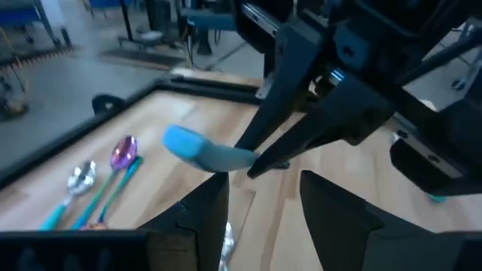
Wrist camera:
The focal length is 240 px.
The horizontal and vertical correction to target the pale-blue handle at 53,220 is 25 cm to the left and 15 cm down.
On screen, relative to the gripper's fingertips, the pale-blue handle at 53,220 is lower.
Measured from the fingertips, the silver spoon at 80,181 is 36 cm away.
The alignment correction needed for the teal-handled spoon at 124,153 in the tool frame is 21 cm to the left and 11 cm down.
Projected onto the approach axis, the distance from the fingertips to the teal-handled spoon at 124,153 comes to 28 cm.
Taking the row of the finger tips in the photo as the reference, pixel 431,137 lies above it.
